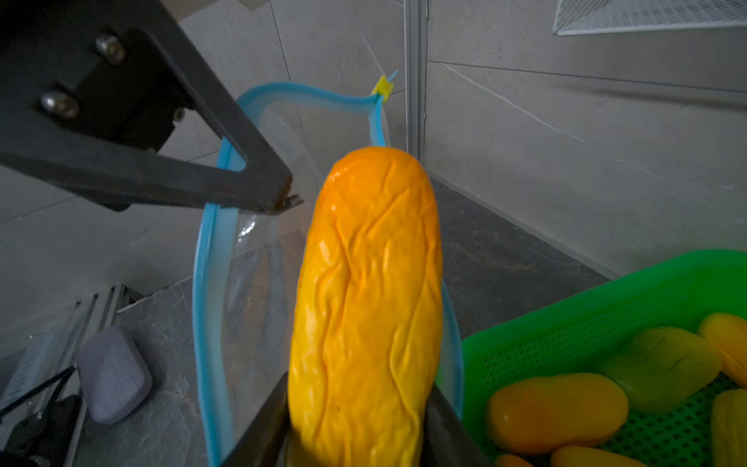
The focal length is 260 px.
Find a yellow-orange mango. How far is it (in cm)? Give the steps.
Location: (367, 303)
Opposite edges: (296, 301), (442, 315)
Size in the image = sqrt((442 - 296)**2 + (315 - 301)**2) = 147 px
Actual size ~ 4.1 cm
Distance from the camera = focal length * actual size / size in the image = 260 * 4.1 / 147 = 7.3 cm
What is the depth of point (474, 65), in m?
0.482
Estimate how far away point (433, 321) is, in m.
0.072
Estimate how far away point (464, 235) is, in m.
0.479
